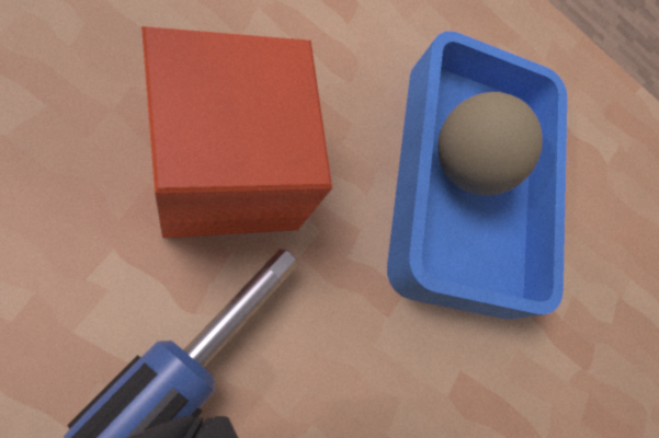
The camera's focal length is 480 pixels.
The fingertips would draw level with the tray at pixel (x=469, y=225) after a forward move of 4 inches.
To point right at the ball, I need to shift 4 inches to the right and 3 inches up.
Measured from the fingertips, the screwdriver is 1 inch away.
